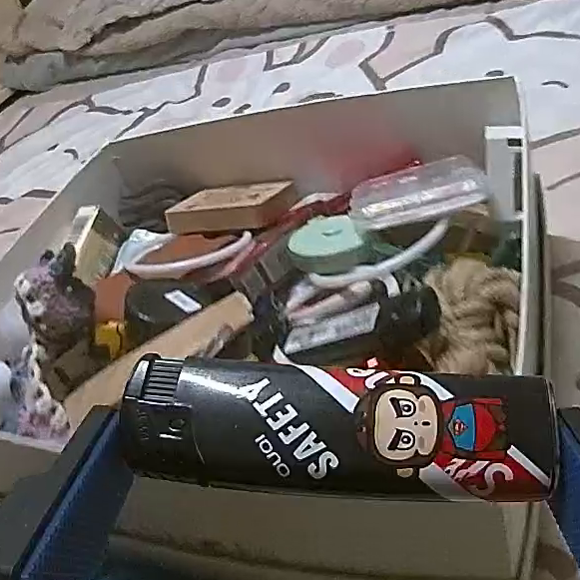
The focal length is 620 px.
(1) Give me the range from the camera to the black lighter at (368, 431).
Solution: The camera is 0.097 meters from the black lighter at (368, 431).
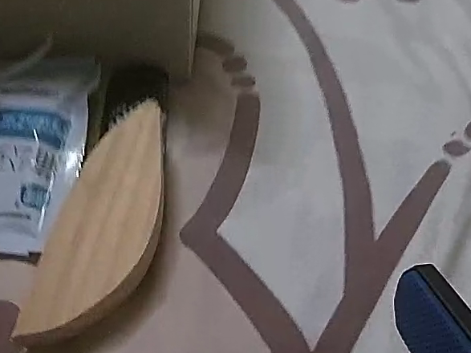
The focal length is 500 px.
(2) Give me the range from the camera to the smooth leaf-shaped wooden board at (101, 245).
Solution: The camera is 0.147 meters from the smooth leaf-shaped wooden board at (101, 245).
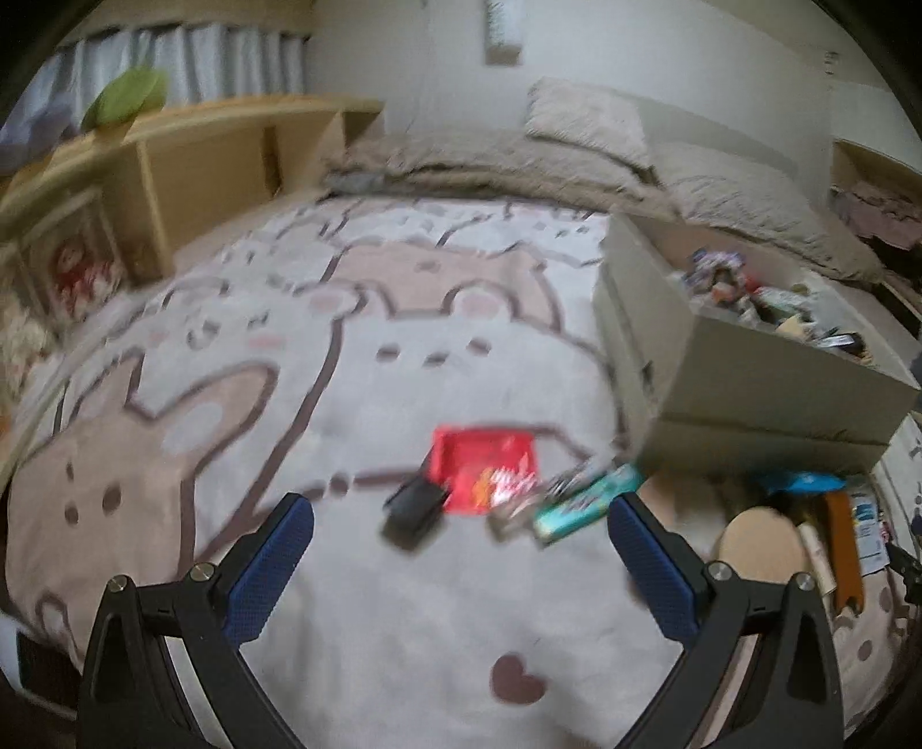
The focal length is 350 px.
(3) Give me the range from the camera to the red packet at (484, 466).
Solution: The camera is 0.208 meters from the red packet at (484, 466).
